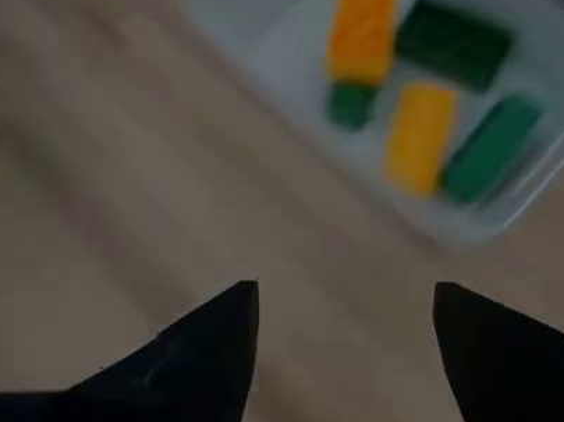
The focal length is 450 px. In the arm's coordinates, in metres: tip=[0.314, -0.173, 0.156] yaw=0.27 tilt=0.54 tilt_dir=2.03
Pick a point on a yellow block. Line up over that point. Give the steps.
Yellow block: pixel (425, 112)
Spot straight below the gripper: (358, 298)
Error right in the image ≈ 0.039 m
Error up in the image ≈ 0.102 m
Image right, in the arm's axes = (cos(yaw), sin(yaw)) = (cos(0.27), sin(0.27)) = (0.964, 0.267)
Image up, in the arm's axes = (-sin(yaw), cos(yaw)) = (-0.267, 0.964)
Move = error right × image right + error up × image up = 0.039 × (0.964, 0.267) + 0.102 × (-0.267, 0.964) = (0.010, 0.109) m
Target = tip + move = (0.314, -0.173) + (0.010, 0.109) = (0.324, -0.064) m
Length of the move = √(0.010² + 0.109²) = 0.109 m
Lined up before the move (within 0.02 m)? 0.109 ≥ 0.02, so no
